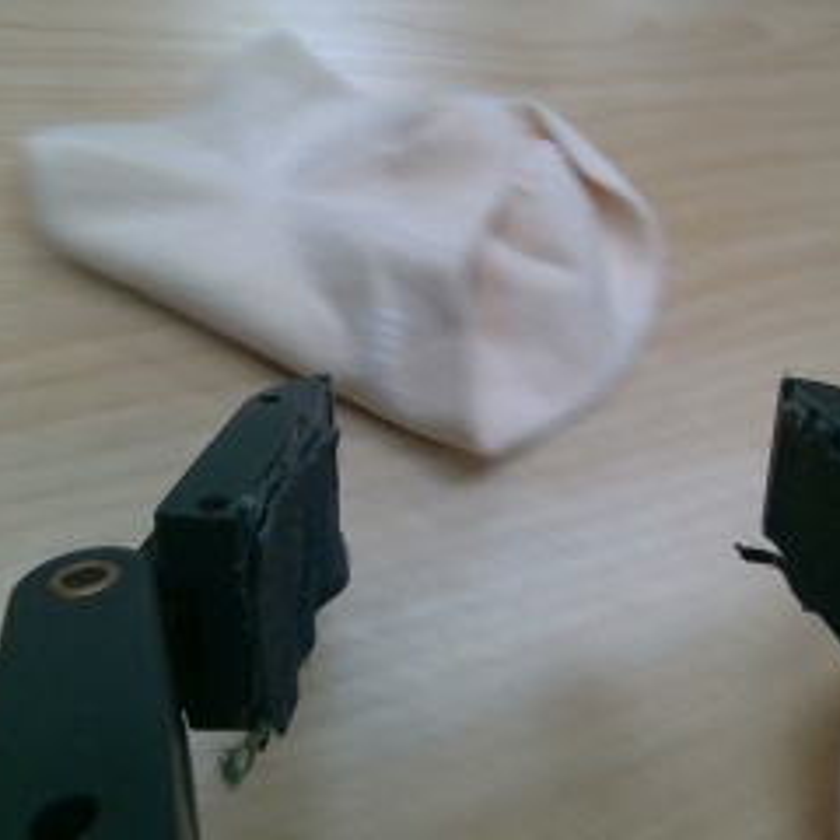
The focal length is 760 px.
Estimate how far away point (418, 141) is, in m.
0.160
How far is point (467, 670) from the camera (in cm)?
12.1
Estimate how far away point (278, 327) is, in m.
0.138
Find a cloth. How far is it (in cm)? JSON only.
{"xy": [411, 239], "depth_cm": 14.1}
